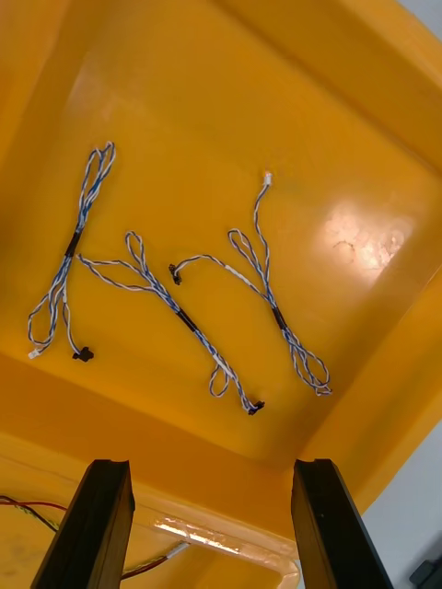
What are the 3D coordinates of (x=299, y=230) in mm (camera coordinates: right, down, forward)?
(61, -45, 255)

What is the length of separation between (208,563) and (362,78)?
0.419m

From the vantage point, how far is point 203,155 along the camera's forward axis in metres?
0.232

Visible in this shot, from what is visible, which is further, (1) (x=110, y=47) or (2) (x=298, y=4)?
(1) (x=110, y=47)

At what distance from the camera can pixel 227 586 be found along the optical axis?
0.323 meters

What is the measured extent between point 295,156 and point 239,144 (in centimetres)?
3.8

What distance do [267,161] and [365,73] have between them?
0.235ft

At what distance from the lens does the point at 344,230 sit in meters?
0.258

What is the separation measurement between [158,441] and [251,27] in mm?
282

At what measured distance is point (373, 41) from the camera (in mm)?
172

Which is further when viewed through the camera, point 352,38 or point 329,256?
point 329,256

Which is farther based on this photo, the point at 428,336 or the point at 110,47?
the point at 428,336

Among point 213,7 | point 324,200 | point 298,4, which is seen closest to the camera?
point 298,4

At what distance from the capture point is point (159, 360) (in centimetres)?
27.2

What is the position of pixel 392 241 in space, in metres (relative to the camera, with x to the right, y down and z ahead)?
(0.132, -0.039, 0.265)

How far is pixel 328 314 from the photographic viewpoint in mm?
276

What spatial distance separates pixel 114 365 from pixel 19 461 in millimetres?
84

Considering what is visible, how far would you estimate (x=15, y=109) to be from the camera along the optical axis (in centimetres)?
20.7

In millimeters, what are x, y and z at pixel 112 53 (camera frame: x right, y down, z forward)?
(-59, -141, 210)

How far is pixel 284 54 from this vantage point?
21.9cm

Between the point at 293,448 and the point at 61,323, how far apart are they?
216 millimetres

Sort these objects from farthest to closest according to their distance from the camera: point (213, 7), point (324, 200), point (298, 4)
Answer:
point (324, 200) → point (213, 7) → point (298, 4)

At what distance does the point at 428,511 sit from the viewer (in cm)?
35.3
